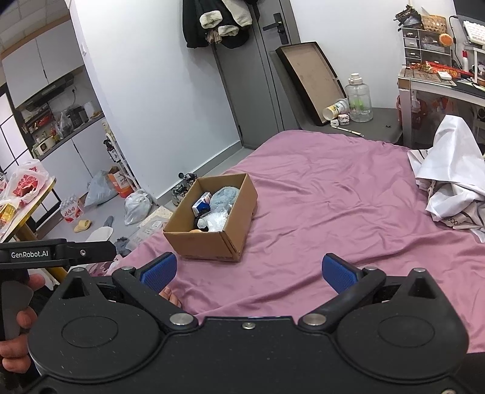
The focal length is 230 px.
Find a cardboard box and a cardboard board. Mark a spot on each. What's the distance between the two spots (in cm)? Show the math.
Cardboard box: at (224, 245), depth ≈ 43.4 cm
Cardboard board: at (317, 84), depth ≈ 99.3 cm
Difference across the image ≈ 77.6 cm
Depth difference = 99.3 - 43.4 = 55.9 cm
Straight-line distance = √(difference across the image² + depth difference²) = √(77.6² + 55.9²) = 95.6 cm
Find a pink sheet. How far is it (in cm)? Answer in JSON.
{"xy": [344, 196], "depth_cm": 52.2}
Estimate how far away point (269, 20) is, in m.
1.066
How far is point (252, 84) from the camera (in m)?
1.523
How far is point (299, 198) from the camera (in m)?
0.569
